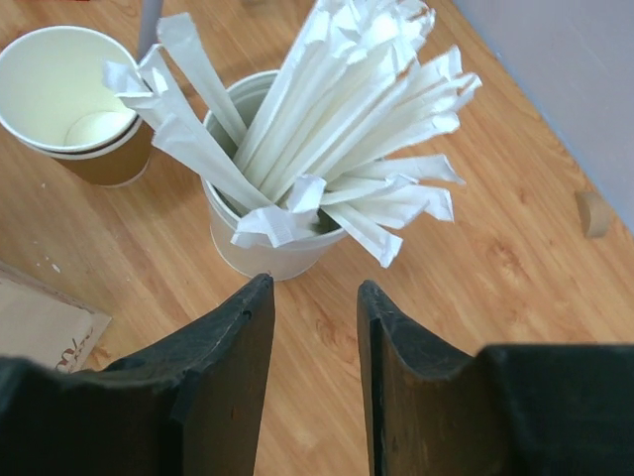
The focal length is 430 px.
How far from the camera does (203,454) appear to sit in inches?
2.89

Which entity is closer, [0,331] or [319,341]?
[0,331]

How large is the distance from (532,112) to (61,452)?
0.535 m

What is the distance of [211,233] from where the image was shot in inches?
14.52

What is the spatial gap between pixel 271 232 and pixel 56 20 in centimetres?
37.5

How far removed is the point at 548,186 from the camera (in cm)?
45.3

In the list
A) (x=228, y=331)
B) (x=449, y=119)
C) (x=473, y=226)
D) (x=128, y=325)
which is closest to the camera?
(x=228, y=331)

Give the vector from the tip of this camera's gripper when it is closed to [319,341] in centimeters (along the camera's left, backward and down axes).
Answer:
(-0.3, -21.9, 7.2)

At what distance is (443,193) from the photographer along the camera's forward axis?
18.3 centimetres

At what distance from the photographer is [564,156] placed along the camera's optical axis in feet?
1.535

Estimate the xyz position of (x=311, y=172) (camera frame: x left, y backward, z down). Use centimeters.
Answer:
(0.3, -24.1, -3.7)

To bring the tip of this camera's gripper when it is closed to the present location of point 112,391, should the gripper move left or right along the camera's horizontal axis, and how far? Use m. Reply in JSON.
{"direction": "left", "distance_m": 0.021}

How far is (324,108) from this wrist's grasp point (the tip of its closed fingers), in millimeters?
99

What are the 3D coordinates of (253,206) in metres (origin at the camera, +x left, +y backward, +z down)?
(0.036, -0.243, -0.018)

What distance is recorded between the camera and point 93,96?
1.092ft

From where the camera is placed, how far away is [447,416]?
1.68 inches

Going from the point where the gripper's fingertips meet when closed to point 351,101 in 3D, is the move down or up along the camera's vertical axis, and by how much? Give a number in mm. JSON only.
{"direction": "up", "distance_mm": 81}

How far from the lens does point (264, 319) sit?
129 mm

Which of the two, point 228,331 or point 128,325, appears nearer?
point 228,331

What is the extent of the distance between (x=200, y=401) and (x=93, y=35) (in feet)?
0.966

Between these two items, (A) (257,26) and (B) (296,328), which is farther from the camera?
(A) (257,26)

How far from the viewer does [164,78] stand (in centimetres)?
16.5

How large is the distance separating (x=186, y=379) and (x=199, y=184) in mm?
332

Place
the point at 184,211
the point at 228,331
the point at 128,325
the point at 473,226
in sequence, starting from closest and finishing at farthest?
the point at 228,331, the point at 128,325, the point at 184,211, the point at 473,226

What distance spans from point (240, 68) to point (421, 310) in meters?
0.290

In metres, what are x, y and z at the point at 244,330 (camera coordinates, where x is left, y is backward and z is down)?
(0.017, -0.102, 0.022)

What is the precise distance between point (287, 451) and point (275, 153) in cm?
24.3
